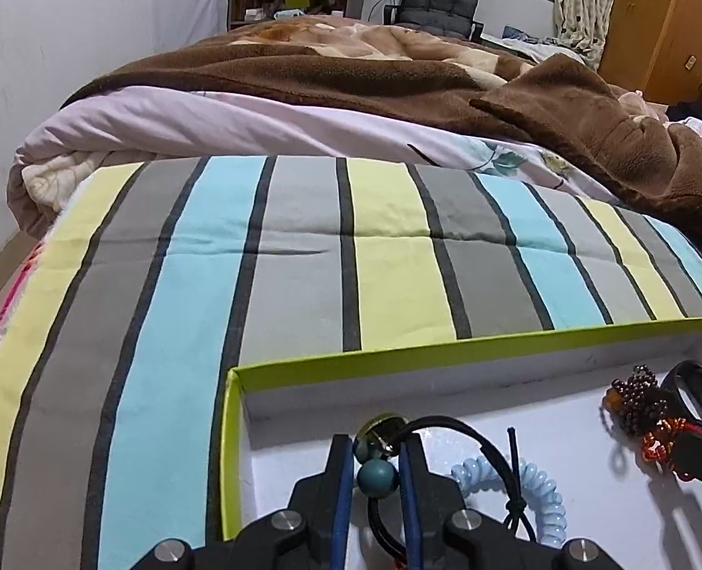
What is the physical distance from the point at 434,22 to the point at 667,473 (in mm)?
2442

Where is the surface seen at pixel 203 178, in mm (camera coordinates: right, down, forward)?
(-102, -77, 247)

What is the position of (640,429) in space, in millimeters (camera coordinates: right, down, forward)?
(133, 61, 130)

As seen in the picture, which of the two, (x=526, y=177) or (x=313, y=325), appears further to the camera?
(x=526, y=177)

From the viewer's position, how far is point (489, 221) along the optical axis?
235mm

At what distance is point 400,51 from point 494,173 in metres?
0.677

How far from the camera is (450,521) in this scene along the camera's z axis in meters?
0.068

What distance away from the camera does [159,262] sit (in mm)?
188

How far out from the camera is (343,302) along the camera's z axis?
0.592 feet

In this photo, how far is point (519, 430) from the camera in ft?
0.448

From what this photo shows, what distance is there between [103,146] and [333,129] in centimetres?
29.6

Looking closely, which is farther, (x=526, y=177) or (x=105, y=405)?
(x=526, y=177)

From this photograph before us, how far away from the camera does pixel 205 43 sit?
2.104 ft

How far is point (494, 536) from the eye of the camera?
0.063 meters

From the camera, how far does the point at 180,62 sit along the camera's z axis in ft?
1.620

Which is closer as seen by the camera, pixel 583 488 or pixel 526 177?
pixel 583 488

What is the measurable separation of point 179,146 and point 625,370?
18.64 inches

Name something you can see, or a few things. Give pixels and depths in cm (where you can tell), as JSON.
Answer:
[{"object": "dark bead string", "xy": [639, 398]}, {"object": "brown blanket", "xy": [505, 86], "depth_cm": 56.5}, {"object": "striped mat", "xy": [286, 267], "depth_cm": 19.3}, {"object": "pale blue coil band", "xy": [533, 495]}, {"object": "teal-bead charm", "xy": [377, 476], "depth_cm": 10.8}]
